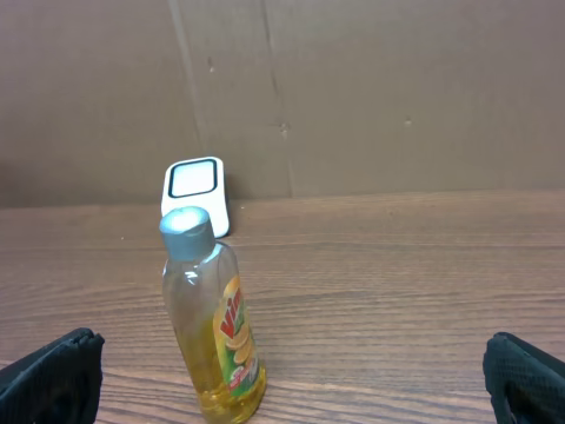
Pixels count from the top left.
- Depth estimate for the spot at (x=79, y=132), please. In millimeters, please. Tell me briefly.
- In this image, the depth of the spot at (x=79, y=132) is roughly 720 millimeters.
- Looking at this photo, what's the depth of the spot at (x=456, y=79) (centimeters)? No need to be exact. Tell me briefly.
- Seen from the camera, the spot at (x=456, y=79) lies at a depth of 52 centimeters.
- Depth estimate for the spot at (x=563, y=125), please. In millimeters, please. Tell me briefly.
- From the viewpoint of this photo, the spot at (x=563, y=125) is 507 millimeters away.
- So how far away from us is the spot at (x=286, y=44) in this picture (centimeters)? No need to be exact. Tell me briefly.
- From where the picture was taken, the spot at (x=286, y=44) is about 56 centimeters away.
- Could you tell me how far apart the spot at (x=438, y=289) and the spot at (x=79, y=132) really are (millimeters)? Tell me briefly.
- The estimated distance from the spot at (x=79, y=132) to the spot at (x=438, y=289) is 670 millimeters.
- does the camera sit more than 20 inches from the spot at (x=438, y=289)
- no
